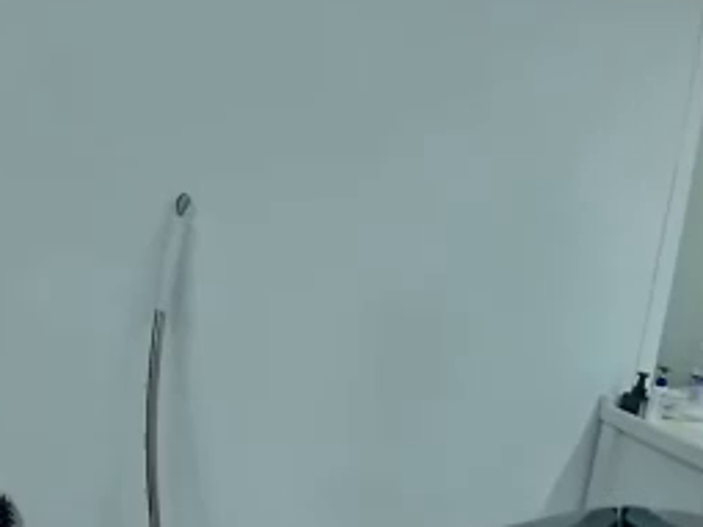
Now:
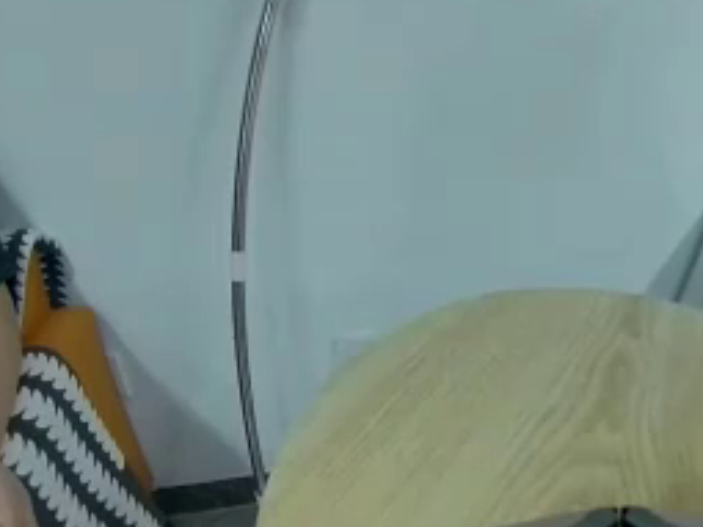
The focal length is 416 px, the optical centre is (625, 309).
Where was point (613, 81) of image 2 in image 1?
[472, 334]
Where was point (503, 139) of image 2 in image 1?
[376, 406]
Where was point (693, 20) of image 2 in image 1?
[542, 261]
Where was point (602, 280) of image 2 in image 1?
[499, 503]
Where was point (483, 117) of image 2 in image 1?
[355, 391]
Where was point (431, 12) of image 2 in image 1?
[295, 313]
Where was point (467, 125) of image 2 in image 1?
[341, 400]
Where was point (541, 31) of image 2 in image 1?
[396, 309]
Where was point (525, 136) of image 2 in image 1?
[396, 399]
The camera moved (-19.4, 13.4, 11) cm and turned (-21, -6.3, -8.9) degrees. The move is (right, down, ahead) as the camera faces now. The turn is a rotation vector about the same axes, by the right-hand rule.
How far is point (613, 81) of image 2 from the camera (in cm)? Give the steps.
Same point in image 1: (472, 334)
Lens distortion: too large to triangulate
Estimated depth ≈ 76.0 cm
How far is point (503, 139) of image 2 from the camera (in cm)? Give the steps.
Same point in image 1: (376, 406)
Lens distortion: too large to triangulate
Estimated depth ≈ 69.0 cm
